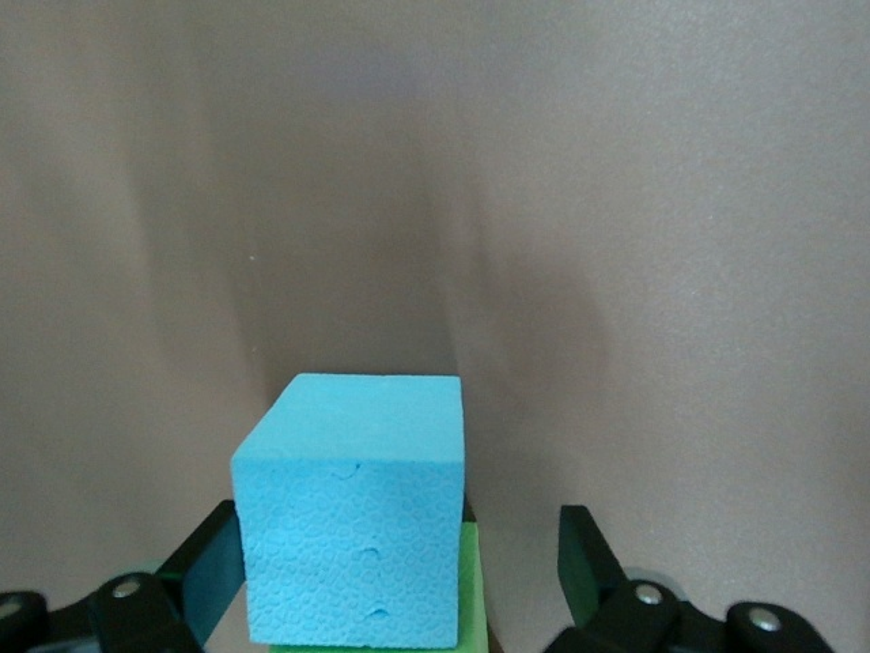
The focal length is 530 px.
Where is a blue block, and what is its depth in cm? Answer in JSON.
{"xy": [348, 475], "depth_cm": 12.9}
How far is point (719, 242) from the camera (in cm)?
15.7
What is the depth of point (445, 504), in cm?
12.9
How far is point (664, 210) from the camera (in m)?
0.158
